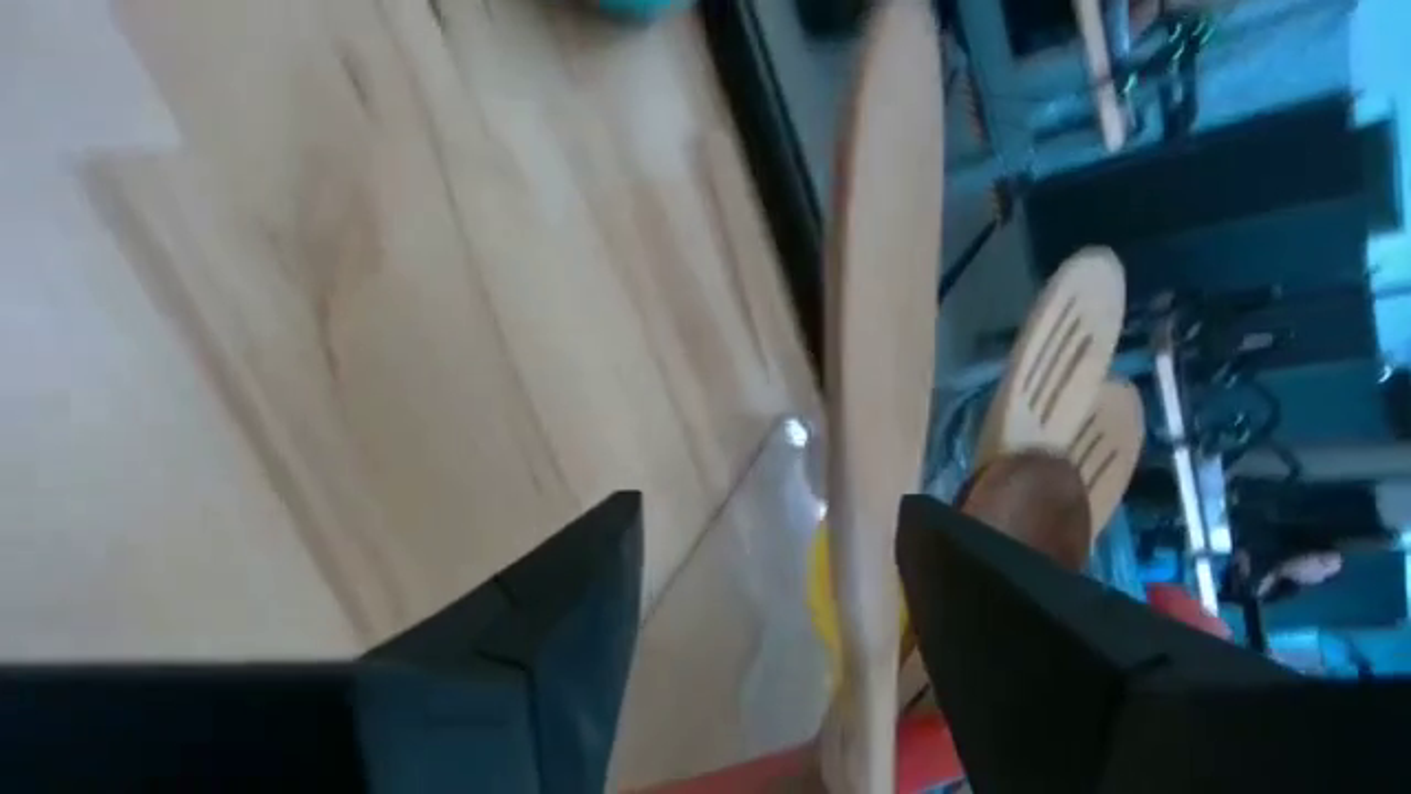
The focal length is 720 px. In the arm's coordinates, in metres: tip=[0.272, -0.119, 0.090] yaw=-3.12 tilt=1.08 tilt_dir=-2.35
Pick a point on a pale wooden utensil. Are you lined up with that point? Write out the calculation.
Pale wooden utensil: at (1061, 356)
Going straight down, the gripper lands at: (393, 557)
Gap right in the picture: about 0.179 m
Gap up in the picture: about 0.078 m
Picture right, in the arm's axes = (cos(yaw), sin(yaw)) = (cos(-3.12), sin(-3.12)) = (-1.000, -0.022)
Picture up, in the arm's axes = (-sin(yaw), cos(yaw)) = (0.022, -1.000)
Move = gap right * picture right + gap up * picture up = 0.179 * (-1.000, -0.022) + 0.078 * (0.022, -1.000) = (-0.177, -0.082) m
Target = tip + move = (0.272, -0.119) + (-0.177, -0.082) = (0.095, -0.201) m
Length of the move = sqrt((-0.177)^2 + (-0.082)^2) = 0.195 m
Lined up (within 0.02 m)? 0.195 >= 0.02, so no
